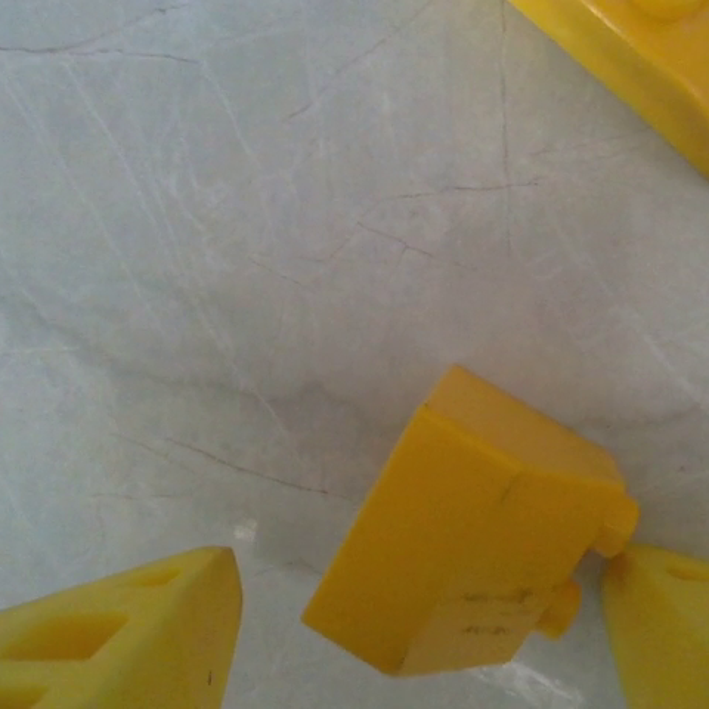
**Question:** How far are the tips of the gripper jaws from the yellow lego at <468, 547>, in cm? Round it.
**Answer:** 3

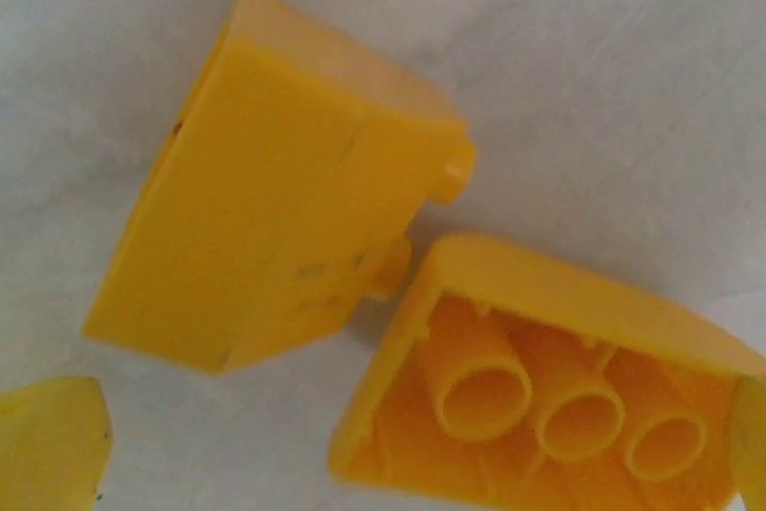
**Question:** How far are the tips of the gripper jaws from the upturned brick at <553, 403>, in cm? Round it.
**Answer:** 2

